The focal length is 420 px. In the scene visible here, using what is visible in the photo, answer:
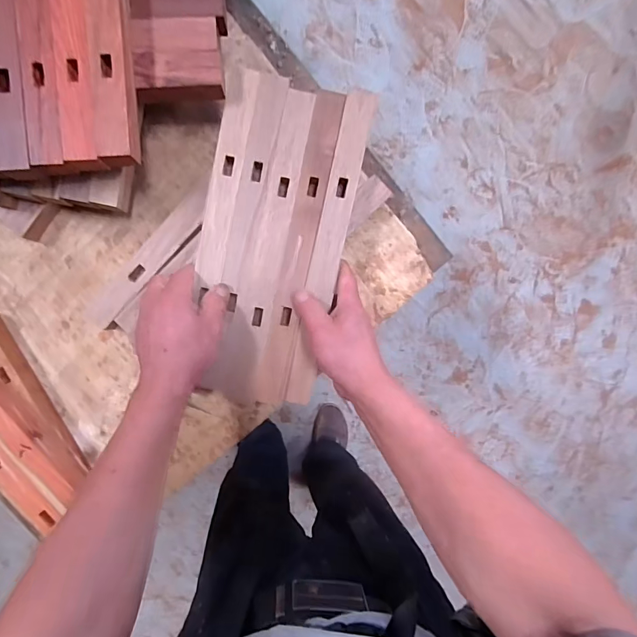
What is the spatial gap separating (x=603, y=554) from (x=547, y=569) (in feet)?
4.579

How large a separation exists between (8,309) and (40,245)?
86 mm

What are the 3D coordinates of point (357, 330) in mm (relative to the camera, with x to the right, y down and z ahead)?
(36, 13, 396)

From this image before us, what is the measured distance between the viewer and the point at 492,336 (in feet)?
4.146

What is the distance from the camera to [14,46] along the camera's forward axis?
362mm

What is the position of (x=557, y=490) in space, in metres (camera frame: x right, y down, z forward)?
(0.729, 0.531, 1.287)

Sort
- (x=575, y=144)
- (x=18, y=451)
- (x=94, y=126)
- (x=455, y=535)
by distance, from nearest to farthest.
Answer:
(x=455, y=535), (x=94, y=126), (x=18, y=451), (x=575, y=144)

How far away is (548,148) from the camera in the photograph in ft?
4.124

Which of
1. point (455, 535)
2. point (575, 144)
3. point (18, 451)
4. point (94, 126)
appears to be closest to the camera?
point (455, 535)

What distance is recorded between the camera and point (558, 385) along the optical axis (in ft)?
4.220

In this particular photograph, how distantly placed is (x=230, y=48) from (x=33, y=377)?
0.443m

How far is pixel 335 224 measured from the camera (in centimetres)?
44.6

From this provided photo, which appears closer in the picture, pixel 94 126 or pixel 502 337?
pixel 94 126

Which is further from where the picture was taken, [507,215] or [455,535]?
[507,215]

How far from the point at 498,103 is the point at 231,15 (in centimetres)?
99.6

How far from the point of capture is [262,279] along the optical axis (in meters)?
0.442

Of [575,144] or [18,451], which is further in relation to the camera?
[575,144]

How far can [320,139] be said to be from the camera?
0.441 metres

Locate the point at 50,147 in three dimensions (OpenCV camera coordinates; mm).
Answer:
(-238, -149, 368)

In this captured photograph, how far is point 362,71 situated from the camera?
3.977ft

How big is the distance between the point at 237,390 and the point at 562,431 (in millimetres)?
1203

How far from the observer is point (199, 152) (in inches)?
19.32

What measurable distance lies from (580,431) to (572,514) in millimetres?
259
